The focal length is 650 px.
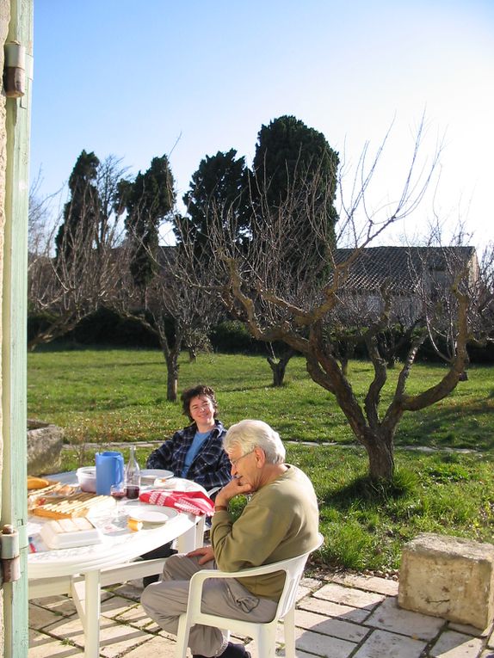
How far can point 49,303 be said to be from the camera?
10.6 m

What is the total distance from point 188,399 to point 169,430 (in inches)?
232

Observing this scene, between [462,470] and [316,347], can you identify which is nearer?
[316,347]

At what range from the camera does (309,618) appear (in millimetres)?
3773

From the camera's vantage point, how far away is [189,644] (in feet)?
9.74

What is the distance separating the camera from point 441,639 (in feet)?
11.6

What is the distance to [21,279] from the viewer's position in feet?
6.61

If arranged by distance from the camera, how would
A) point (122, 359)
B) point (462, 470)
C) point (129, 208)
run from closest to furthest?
point (462, 470)
point (129, 208)
point (122, 359)

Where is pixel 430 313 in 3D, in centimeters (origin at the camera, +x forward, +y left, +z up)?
(802, -225, 19)

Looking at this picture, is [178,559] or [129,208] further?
[129,208]

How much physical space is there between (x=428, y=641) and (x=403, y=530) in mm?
1907

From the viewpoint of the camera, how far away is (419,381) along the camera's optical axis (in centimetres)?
1680

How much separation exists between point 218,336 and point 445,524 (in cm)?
1987

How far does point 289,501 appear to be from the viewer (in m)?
2.70

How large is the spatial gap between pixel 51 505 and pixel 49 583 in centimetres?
37

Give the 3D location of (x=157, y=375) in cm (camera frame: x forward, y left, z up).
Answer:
(1841, 251, -131)

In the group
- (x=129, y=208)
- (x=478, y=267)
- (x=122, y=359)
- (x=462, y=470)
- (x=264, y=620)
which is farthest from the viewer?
(x=122, y=359)

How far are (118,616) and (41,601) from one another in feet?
1.80

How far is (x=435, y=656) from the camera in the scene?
3340 millimetres

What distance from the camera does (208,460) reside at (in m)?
4.68

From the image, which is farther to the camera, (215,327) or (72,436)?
(215,327)

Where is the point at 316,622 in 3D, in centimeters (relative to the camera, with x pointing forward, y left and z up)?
(372, -39, -167)

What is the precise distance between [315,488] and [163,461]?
233 cm
